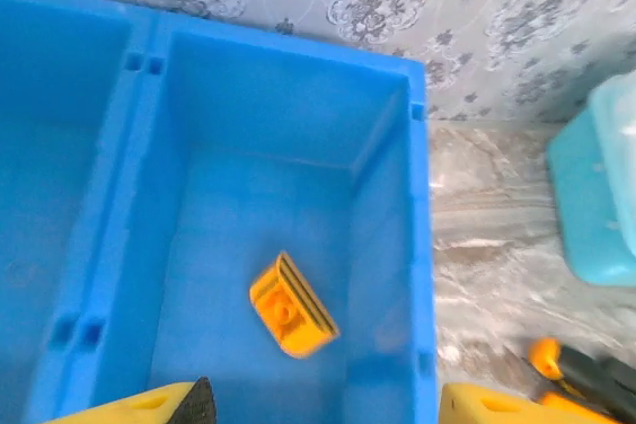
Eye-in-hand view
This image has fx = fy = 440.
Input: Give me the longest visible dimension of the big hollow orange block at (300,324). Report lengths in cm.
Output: Roughly 6.0 cm
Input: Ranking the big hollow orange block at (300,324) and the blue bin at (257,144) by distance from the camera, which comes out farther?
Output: The blue bin
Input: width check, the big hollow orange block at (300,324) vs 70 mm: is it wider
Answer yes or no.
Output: No
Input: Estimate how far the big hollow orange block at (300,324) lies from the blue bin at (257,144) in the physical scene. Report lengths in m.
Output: Roughly 0.137 m
